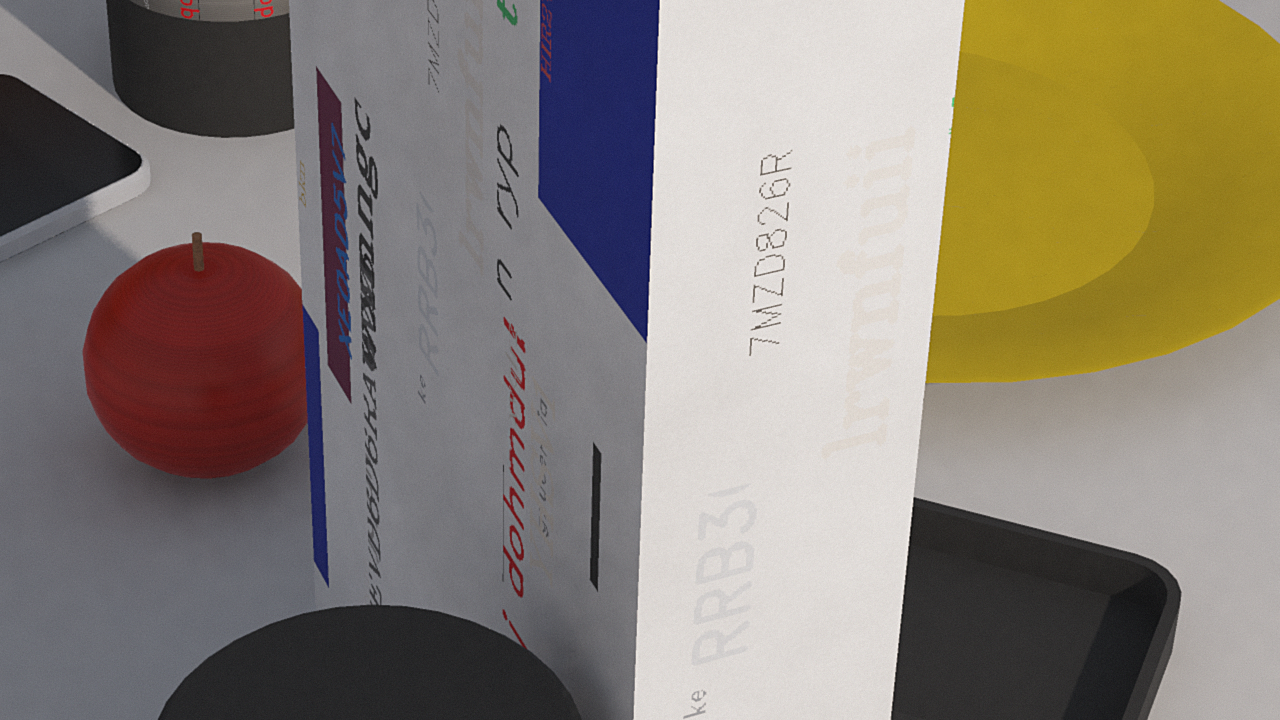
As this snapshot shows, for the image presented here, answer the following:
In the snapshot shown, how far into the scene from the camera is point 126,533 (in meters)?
0.78

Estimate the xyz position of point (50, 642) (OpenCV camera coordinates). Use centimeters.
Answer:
(-14.1, 6.8, 74.4)

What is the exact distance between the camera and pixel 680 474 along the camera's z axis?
0.52 m

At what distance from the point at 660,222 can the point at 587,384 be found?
0.174ft

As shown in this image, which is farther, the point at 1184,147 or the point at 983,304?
the point at 1184,147

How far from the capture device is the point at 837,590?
21.65 inches

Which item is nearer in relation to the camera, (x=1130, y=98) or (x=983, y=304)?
(x=983, y=304)

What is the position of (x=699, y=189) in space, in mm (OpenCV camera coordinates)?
(9, -27, 485)

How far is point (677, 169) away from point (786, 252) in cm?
2.9

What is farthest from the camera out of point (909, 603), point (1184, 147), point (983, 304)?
point (1184, 147)

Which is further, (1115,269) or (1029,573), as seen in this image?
(1115,269)

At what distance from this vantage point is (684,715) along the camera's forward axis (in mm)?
552

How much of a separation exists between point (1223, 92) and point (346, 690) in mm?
471

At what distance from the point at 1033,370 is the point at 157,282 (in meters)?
0.23

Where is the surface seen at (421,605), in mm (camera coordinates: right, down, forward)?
(-47, 52, 662)

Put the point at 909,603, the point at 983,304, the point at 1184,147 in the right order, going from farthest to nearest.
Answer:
the point at 1184,147 → the point at 983,304 → the point at 909,603

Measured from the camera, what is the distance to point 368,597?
0.70m

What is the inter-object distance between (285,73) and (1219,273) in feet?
0.92

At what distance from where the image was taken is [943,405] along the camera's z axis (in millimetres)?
830

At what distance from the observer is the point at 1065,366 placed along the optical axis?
81.1 cm

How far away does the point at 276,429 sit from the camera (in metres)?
0.77

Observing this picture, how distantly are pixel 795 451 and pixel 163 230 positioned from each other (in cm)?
39.9

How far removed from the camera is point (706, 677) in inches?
21.60
